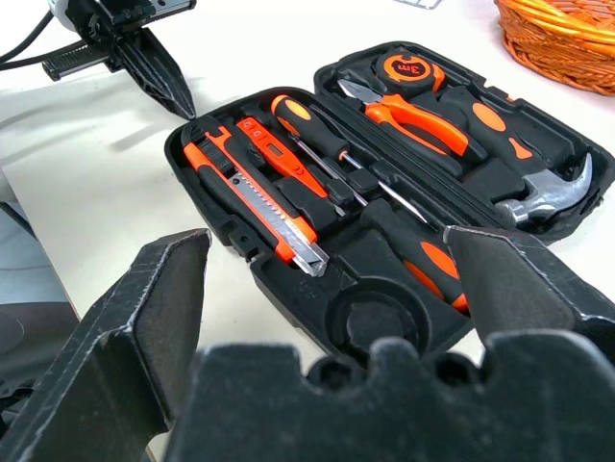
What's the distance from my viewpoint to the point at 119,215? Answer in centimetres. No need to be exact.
Roughly 28 cm
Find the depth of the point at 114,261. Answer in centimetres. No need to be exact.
Roughly 25 cm
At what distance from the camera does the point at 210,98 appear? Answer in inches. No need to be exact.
Roughly 14 in
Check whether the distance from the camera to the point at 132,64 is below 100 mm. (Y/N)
N
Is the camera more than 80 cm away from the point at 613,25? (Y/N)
N
